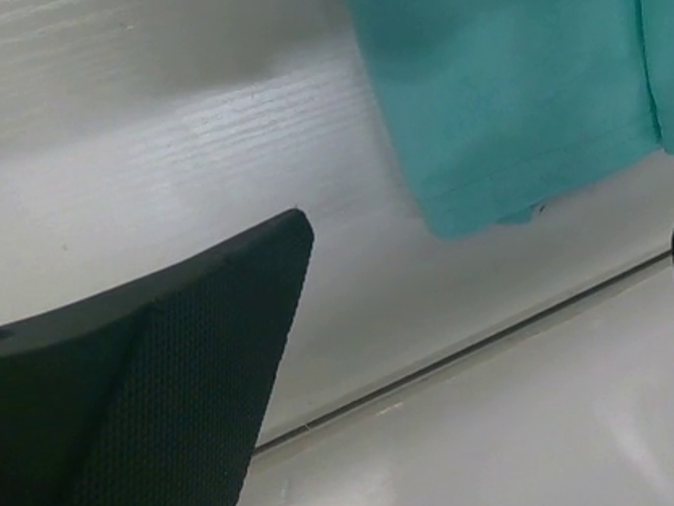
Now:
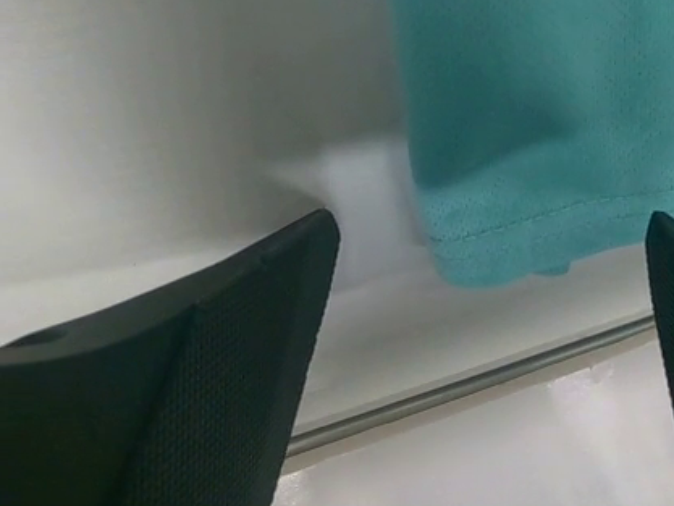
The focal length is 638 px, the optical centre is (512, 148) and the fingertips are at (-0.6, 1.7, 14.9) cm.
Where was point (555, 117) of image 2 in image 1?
[487, 96]
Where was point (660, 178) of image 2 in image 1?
[576, 134]
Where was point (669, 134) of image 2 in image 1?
[575, 99]
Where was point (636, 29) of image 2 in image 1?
[528, 27]
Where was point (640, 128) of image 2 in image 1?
[552, 97]
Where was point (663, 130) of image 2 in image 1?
[569, 96]
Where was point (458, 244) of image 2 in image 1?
[436, 202]
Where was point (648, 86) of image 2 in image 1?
[549, 63]
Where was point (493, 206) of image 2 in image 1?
[458, 169]
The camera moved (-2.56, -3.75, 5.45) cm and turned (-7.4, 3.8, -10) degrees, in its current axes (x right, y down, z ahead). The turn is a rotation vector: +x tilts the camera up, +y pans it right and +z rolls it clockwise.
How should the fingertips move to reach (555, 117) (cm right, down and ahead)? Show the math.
Match in image 1: (487, 96)
Lens distortion: small
With the camera's turn undone = (487, 96) rotated by (7.4, -3.8, 10) degrees = (461, 4)
Shift in y = 4 - 117 = -113 px
Pixels from centre = 4 - 148 = -144 px
Depth = (focal length * move down - pixels from centre * move ahead) / shift = (638 * (-3.75) - (-144) * 5.45) / (-113) = (-2392.5 - (-784.8)) / (-113) = -1607.7 / (-113) = 14.2 cm
Right of the camera = (x - centre x) * depth / focal length = (555 - 512) * 14.2 / 638 = 1.0 cm
Down from the camera = (y - centre y) * depth / focal length = (117 - 148) * 14.2 / 638 = -0.7 cm
From the fingertips = (right, down, depth) - fingertips = (1.0, -0.7, 14.2) - (-0.6, 1.7, 14.9) = (1.6, -2.4, -0.7) cm
Between the fingers? no
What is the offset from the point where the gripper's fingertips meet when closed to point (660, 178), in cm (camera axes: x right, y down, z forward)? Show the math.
Match in image 1: (576, 134)
Lens distortion: small
With the camera's turn undone = (576, 134) rotated by (7.4, -3.8, 10) degrees = (543, 59)
Shift in y = 59 - 178 = -119 px
Pixels from centre = 59 - 148 = -89 px
Depth = (focal length * move down - pixels from centre * move ahead) / shift = (638 * (-3.75) - (-89) * 5.45) / (-119) = (-2392.5 - (-485.05)) / (-119) = -1907.45 / (-119) = 16.0 cm
Right of the camera = (x - centre x) * depth / focal length = (660 - 512) * 16.0 / 638 = 3.7 cm
Down from the camera = (y - centre y) * depth / focal length = (178 - 148) * 16.0 / 638 = 0.8 cm
From the fingertips = (right, down, depth) - fingertips = (3.7, 0.8, 16.0) - (-0.6, 1.7, 14.9) = (4.3, -0.9, 1.1) cm
Between the fingers? maybe
